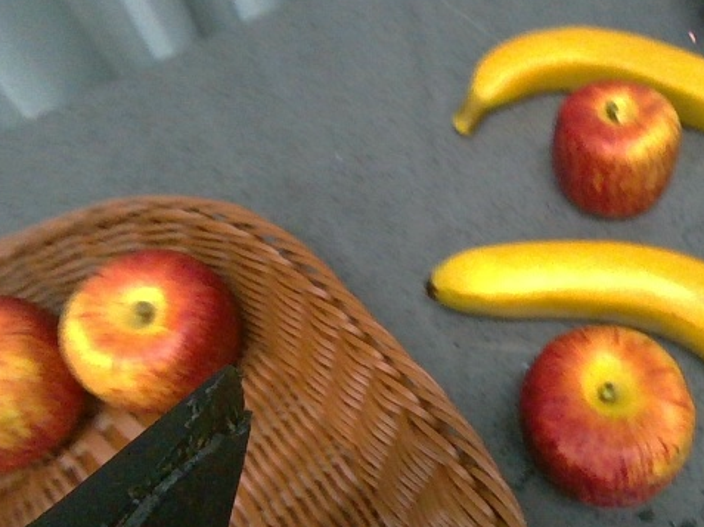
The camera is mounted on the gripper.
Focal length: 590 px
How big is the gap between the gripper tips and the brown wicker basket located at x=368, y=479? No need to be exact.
18 cm

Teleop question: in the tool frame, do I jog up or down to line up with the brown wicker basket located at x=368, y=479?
down

